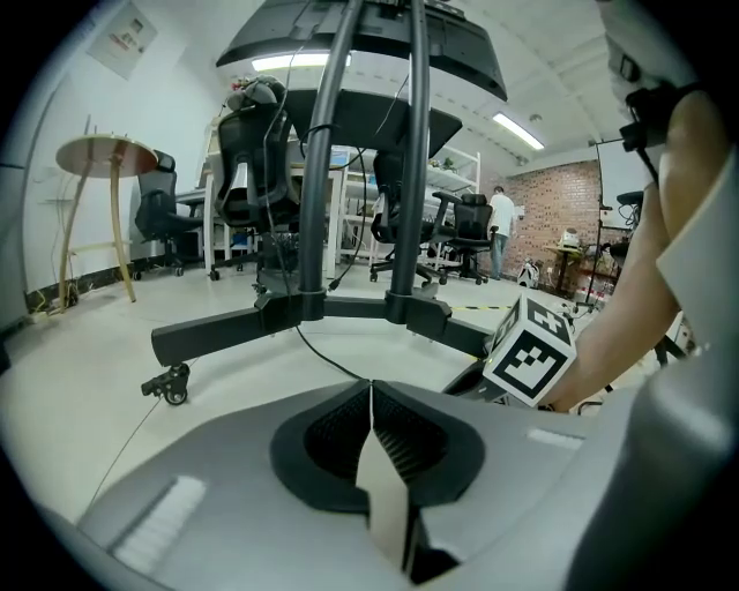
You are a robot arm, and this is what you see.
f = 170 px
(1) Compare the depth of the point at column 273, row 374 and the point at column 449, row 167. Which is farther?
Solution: The point at column 449, row 167
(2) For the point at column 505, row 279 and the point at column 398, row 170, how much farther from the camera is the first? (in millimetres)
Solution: Roughly 2050 millimeters
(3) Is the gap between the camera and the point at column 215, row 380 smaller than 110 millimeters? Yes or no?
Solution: No
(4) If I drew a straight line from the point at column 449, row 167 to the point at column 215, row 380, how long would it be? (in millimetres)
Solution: Roughly 3141 millimeters
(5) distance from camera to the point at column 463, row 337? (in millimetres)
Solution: Roughly 279 millimeters
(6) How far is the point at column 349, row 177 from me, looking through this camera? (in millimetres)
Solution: Roughly 2055 millimeters
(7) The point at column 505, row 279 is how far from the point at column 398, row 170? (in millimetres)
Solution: Roughly 3430 millimeters
